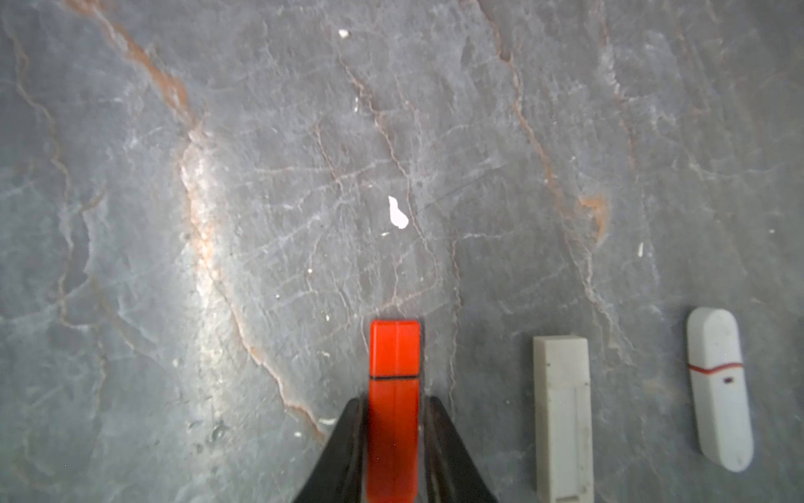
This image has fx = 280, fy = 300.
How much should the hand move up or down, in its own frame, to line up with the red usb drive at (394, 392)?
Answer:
0.009 m up.
